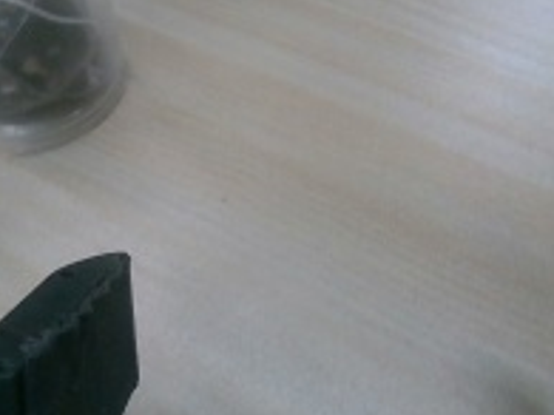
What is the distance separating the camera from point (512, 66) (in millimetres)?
166

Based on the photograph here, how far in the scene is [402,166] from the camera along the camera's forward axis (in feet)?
0.485

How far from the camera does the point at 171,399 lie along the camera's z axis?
11.8cm

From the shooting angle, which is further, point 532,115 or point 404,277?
point 532,115

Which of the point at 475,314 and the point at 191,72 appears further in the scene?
the point at 191,72

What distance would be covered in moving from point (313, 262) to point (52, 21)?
0.079 m

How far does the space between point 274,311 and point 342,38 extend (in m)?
0.086

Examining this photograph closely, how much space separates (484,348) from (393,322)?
0.019m

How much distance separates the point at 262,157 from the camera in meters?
0.151

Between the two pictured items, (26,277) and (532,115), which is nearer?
(26,277)

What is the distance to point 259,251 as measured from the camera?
13.6 centimetres

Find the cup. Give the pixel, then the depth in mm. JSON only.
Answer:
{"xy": [15, 38], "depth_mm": 139}

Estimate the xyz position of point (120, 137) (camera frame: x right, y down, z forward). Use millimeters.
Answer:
(-39, -17, 157)

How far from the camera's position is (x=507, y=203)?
5.53 inches

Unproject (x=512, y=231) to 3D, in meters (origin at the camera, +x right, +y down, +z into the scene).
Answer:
(0.053, 0.005, 0.136)

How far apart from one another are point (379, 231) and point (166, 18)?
9.3 centimetres

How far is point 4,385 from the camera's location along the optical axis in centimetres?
6.2

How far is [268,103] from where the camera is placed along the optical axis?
162mm
